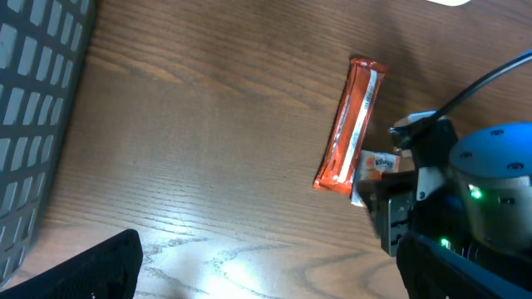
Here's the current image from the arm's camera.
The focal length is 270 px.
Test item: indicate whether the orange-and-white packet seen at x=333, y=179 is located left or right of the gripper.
right

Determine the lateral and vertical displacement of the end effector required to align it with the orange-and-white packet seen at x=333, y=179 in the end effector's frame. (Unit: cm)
8.6 centimeters right, then 11.6 centimeters down

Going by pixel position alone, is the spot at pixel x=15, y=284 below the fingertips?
yes

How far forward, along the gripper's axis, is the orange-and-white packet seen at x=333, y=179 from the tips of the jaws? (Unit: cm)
22.7 centimeters

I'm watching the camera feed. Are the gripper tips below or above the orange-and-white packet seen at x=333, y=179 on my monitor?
below

